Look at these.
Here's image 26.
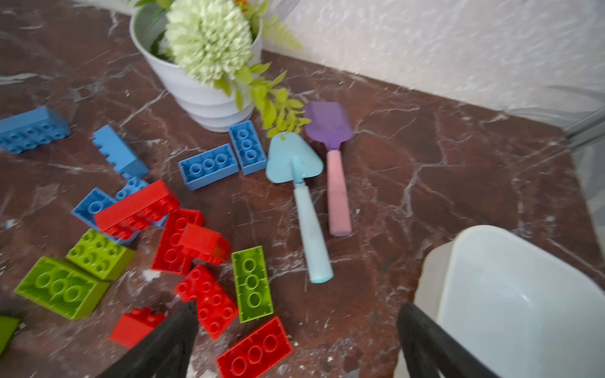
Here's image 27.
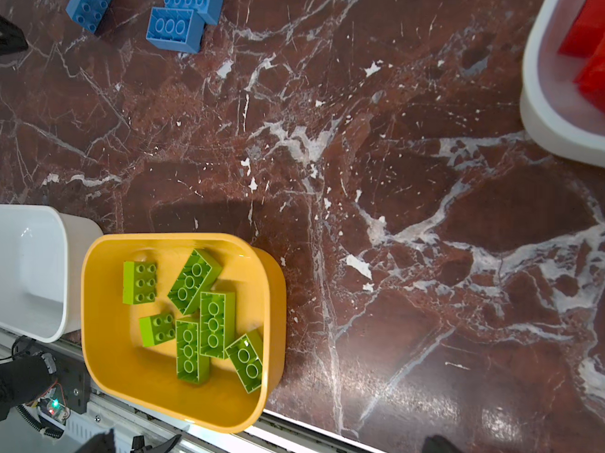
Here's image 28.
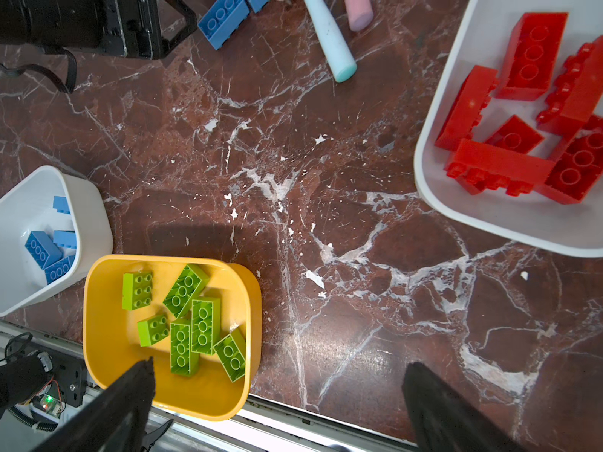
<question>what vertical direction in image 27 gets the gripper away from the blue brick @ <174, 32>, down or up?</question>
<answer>down</answer>
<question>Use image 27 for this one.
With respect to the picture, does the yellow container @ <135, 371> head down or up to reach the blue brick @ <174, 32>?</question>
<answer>up</answer>
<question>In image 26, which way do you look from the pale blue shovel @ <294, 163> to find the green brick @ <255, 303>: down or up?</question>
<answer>down</answer>
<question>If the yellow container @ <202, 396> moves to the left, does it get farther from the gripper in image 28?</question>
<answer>yes</answer>
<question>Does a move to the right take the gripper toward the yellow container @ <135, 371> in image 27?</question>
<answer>no</answer>
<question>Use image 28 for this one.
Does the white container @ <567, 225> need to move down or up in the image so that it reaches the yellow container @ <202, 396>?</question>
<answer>down</answer>
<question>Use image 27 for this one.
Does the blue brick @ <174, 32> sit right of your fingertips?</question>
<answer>no</answer>
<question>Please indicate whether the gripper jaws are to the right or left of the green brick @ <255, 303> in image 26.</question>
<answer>right</answer>
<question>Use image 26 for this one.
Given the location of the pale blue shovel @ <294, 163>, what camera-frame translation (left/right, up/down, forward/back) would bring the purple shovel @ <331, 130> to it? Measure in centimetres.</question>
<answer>left by 5.0 cm, then down by 4.5 cm, then back by 2.5 cm</answer>
